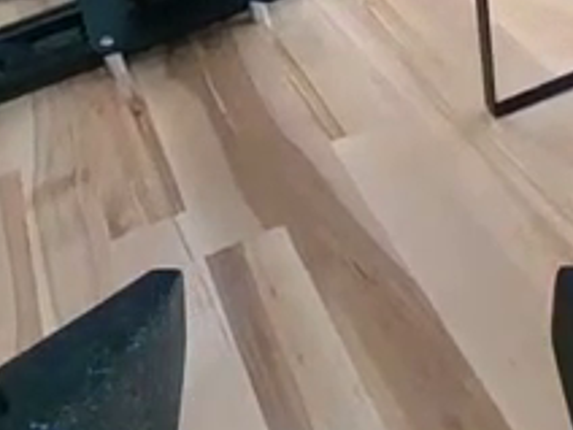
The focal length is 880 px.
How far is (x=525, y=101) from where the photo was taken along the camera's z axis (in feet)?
1.611

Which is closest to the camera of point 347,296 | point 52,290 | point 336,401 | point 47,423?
point 47,423

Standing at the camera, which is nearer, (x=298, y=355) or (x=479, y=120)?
(x=298, y=355)

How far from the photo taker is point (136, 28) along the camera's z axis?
0.608 m

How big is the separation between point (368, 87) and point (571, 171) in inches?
5.66

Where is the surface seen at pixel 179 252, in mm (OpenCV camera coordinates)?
(-56, 19, 470)

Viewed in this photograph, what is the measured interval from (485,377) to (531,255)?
71 millimetres

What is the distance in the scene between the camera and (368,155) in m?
0.491

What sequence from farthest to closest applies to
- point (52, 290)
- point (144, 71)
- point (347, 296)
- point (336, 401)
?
point (144, 71)
point (52, 290)
point (347, 296)
point (336, 401)

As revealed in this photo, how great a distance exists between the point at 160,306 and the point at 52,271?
408 mm

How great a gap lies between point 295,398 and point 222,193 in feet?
0.489

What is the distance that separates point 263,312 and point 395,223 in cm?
8.2

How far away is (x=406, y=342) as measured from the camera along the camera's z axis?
393 millimetres

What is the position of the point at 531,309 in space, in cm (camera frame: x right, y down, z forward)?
(10.9, 4.2, 39.1)

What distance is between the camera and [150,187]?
20.31 inches

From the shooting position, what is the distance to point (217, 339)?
42.1 cm

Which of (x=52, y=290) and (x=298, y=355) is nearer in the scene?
(x=298, y=355)

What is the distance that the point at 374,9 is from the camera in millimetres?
601

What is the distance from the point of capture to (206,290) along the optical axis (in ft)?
1.461

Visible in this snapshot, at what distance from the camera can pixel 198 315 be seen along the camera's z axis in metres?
0.435

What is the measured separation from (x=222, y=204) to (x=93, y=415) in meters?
0.418

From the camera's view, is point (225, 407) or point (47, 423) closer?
point (47, 423)

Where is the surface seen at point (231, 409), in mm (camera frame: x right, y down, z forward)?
(-24, 84, 389)
